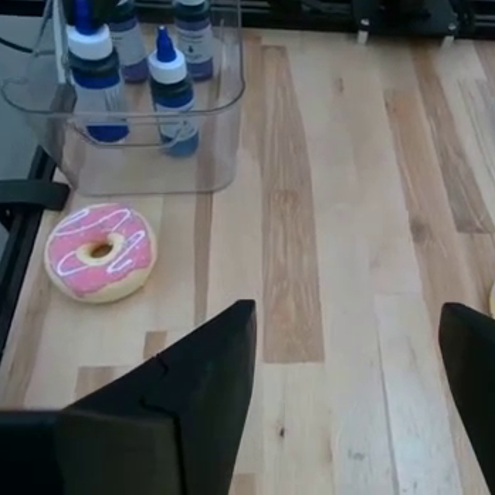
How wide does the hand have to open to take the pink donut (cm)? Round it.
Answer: ~8 centimetres
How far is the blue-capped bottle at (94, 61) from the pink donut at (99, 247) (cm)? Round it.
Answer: ~14 centimetres
